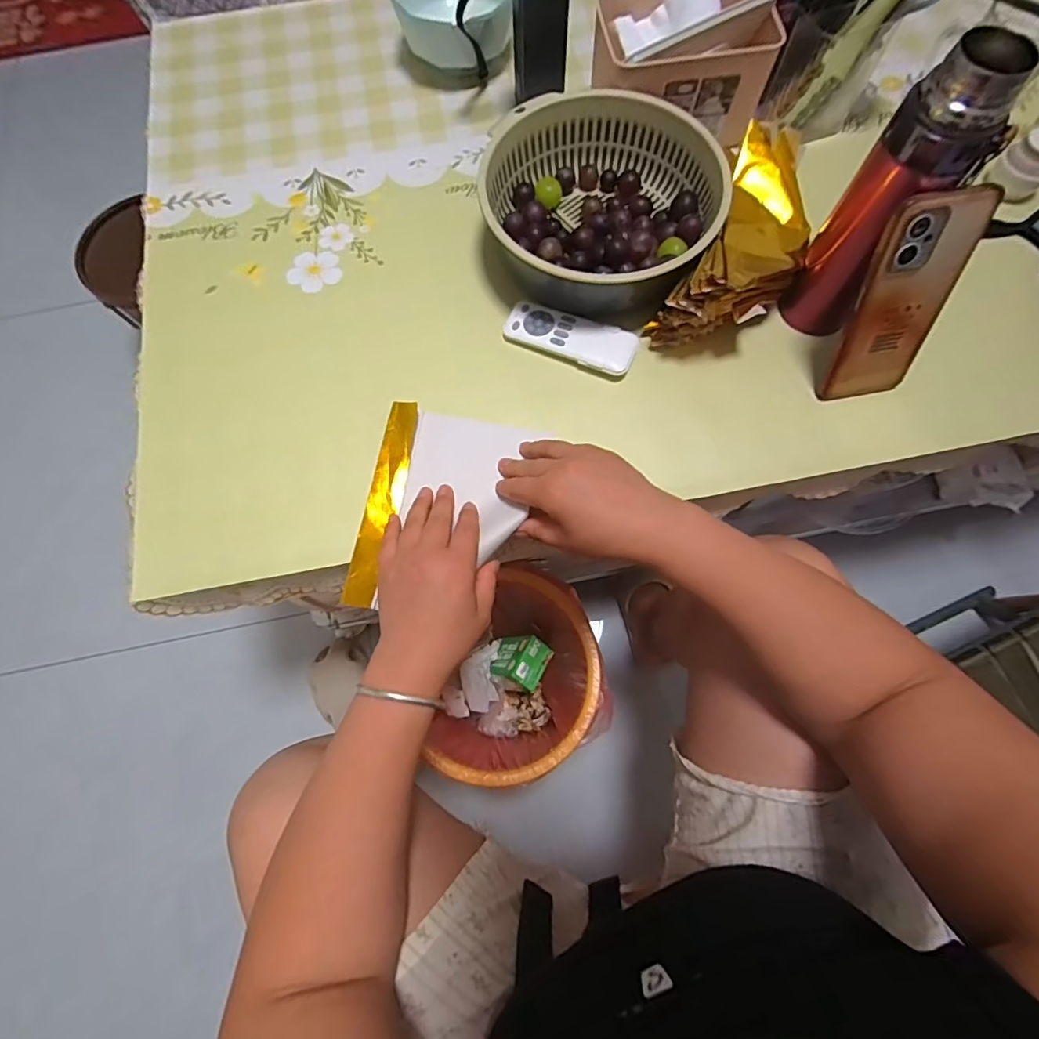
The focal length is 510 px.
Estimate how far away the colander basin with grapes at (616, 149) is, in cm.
50.1
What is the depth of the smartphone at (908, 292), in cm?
40.6
